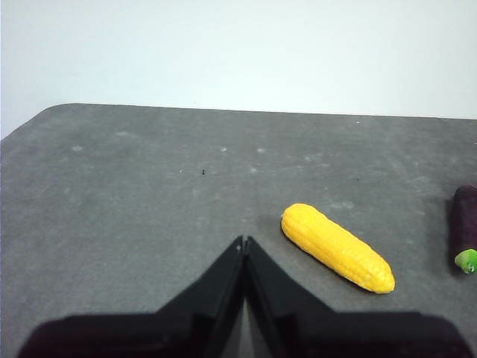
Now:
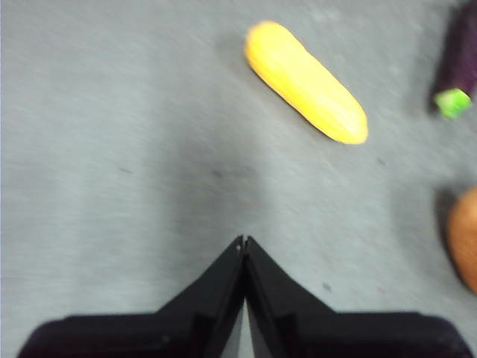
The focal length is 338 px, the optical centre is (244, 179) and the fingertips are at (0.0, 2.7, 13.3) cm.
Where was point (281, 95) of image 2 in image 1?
[313, 255]
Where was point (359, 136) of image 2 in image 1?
[387, 283]
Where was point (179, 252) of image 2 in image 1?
out of view
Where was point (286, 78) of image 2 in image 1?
[316, 238]
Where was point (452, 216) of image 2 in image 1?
out of view
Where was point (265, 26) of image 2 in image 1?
[296, 204]
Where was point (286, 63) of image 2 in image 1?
[314, 227]
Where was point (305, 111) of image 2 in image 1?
[336, 265]
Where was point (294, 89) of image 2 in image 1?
[323, 246]
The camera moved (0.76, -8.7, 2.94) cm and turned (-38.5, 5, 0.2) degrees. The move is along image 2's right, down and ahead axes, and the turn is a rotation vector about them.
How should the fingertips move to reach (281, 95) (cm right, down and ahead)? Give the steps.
Match in image 1: (313, 255)
Lens distortion: small
Corrected for the turn = (313, 255) rotated by (38.5, -5, -0.2) degrees = (286, 16)
Disparity in y = 16 - 95 = -79 px
Pixels from centre = 16 - 179 = -163 px
Depth = (focal length · move down - pixels from centre · move ahead) / disparity = (338 · (-8.7) - (-163) · 2.94) / (-79) = (-2940.6 - (-479.22)) / (-79) = -2461.38 / (-79) = 31.2 cm
Right of the camera = (x - centre x) · depth / focal length = (281 - 244) · 31.2 / 338 = 3.4 cm
Down from the camera = (y - centre y) · depth / focal length = (95 - 179) · 31.2 / 338 = -7.8 cm
From the fingertips = (right, down, depth) - fingertips = (3.4, -7.8, 31.2) - (0.0, 2.7, 13.3) = (3.4, -10.5, 17.9) cm
Would the fingertips close on that exact spot? no
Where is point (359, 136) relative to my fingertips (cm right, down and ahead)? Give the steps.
Match in image 1: (387, 283)
Lens distortion: small
Corrected for the turn = (387, 283) rotated by (38.5, -5, -0.2) degrees = (356, 46)
Disparity in y = 46 - 136 = -90 px
Pixels from centre = 46 - 179 = -133 px
Depth = (focal length · move down - pixels from centre · move ahead) / disparity = (338 · (-8.7) - (-133) · 2.94) / (-90) = (-2940.6 - (-391.02)) / (-90) = -2549.58 / (-90) = 28.3 cm
Right of the camera = (x - centre x) · depth / focal length = (359 - 244) · 28.3 / 338 = 9.6 cm
Down from the camera = (y - centre y) · depth / focal length = (136 - 179) · 28.3 / 338 = -3.6 cm
From the fingertips = (right, down, depth) - fingertips = (9.6, -3.6, 28.3) - (0.0, 2.7, 13.3) = (9.6, -6.3, 15.0) cm
Would the fingertips close on that exact spot? no
